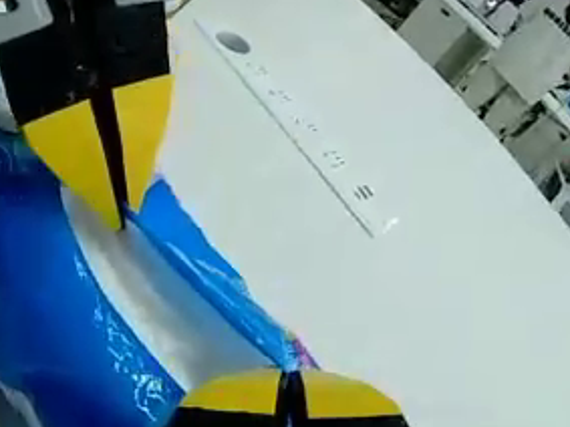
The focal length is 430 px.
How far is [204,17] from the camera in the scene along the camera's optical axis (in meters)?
0.429

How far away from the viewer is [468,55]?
296.1cm

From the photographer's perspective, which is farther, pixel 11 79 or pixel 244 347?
pixel 244 347

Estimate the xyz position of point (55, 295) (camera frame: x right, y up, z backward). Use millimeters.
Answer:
(-68, -26, -113)

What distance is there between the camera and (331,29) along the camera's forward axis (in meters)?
0.631

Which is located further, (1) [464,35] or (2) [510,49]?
(1) [464,35]

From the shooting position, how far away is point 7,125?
0.145 m

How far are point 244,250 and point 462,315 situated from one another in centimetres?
21.5

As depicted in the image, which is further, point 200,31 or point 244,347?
point 200,31

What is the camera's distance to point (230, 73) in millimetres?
384

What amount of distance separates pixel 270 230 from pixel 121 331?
0.181m

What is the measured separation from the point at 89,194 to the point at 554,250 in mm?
715

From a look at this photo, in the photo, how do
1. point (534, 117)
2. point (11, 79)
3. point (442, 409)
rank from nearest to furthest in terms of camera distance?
point (11, 79), point (442, 409), point (534, 117)

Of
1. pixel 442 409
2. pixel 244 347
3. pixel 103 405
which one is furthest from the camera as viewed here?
pixel 442 409

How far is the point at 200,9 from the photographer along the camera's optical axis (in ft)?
1.433

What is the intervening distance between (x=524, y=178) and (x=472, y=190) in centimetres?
31.9

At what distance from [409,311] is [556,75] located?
2467 millimetres

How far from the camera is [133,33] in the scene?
10.2cm

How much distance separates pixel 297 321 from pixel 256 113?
0.633ft

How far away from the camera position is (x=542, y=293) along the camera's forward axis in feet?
1.583

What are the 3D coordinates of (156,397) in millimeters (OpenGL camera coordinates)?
(-36, -53, -109)

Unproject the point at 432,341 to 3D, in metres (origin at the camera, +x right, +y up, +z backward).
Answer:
(0.114, -0.102, -0.309)

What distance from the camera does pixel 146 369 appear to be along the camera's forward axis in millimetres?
111
